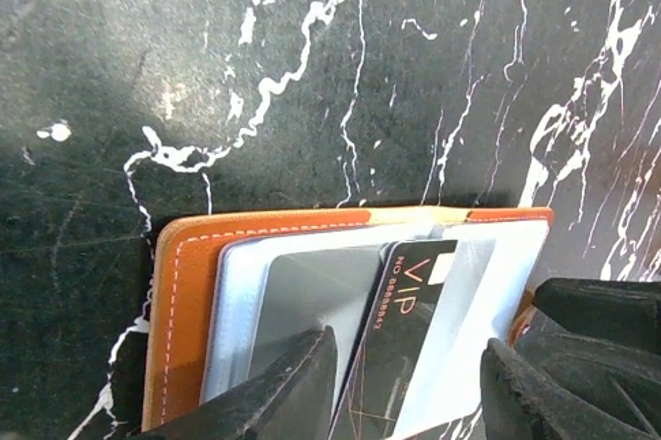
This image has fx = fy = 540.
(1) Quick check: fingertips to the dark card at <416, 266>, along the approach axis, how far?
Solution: About 25 millimeters along the axis.
